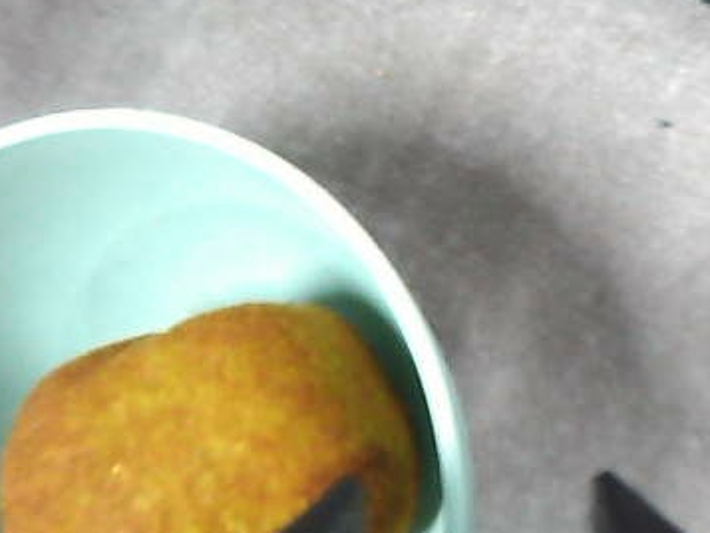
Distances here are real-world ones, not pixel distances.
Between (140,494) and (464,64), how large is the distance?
0.102 meters

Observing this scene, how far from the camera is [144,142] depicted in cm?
14.9

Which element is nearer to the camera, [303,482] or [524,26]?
[303,482]

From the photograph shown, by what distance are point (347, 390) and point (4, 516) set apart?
0.058 metres

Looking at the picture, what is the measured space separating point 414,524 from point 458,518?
0.148 ft

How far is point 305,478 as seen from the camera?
13.4cm

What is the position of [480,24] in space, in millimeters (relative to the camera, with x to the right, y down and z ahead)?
(26, -49, 183)

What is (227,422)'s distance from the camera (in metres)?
0.137

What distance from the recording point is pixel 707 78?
164 mm

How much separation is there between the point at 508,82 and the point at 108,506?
10.6cm

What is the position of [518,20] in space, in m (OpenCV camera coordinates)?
(0.033, -0.050, 0.180)

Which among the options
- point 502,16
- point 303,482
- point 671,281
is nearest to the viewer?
point 303,482

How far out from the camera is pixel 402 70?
0.614 feet

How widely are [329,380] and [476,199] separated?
0.055 metres

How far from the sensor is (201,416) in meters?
0.138

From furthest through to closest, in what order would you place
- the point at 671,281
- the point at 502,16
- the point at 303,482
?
the point at 502,16, the point at 671,281, the point at 303,482

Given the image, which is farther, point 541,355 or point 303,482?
point 541,355

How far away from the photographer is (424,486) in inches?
6.16

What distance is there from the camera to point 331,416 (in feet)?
0.451

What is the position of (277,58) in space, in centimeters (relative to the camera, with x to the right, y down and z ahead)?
(-1.6, -4.5, 19.8)

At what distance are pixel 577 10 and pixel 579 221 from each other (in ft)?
0.140

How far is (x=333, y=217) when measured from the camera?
12.5 centimetres
